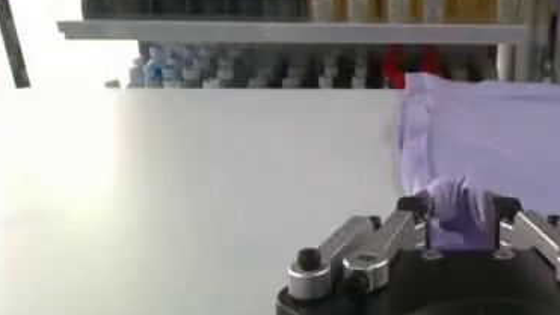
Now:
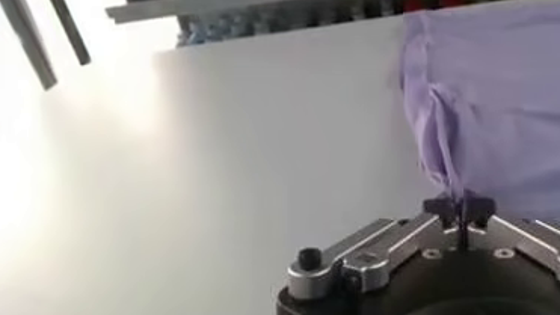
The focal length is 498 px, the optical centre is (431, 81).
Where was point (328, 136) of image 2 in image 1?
[270, 238]
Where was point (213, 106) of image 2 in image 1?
[139, 172]
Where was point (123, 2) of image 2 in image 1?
[78, 17]
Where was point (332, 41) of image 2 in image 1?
[296, 109]
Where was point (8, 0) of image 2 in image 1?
out of view
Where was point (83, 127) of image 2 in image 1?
out of view
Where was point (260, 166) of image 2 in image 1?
[176, 270]
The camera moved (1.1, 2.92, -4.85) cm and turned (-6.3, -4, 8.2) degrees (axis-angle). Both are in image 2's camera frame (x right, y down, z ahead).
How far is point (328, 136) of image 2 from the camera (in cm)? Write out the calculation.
Same point in image 1: (270, 238)
Lens distortion: small
Corrected for the turn = (270, 238) rotated by (6.3, 4, -8.2) degrees = (331, 195)
Parallax in y = 195 - 136 = 59 px
Pixels from centre = 195 - 81 = 114 px
Depth = (focal length · move down - pixels from centre · move ahead) / parallax = (498 · 2.92 - 114 · (-4.85)) / 59 = (1454.16 - (-552.9)) / 59 = 2007.06 / 59 = 34.0 cm
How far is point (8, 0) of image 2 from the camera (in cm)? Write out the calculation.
Same point in image 1: out of view, so can't triangulate
Depth by eye ≈ 159.3 cm
